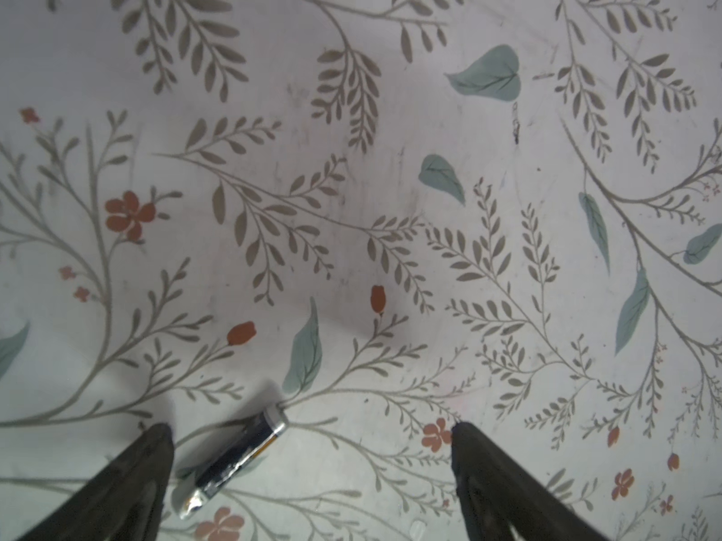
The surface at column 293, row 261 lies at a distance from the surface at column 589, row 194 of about 13 cm.
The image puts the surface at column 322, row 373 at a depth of 11 cm.
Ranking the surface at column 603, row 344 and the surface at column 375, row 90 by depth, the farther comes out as the surface at column 603, row 344.
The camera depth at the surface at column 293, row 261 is 10 cm.
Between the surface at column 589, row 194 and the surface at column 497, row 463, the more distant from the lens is the surface at column 589, row 194.
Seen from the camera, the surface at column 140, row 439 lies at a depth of 7 cm.
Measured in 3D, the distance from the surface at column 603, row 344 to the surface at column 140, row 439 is 20 cm.
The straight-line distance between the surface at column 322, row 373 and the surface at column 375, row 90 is 9 cm.
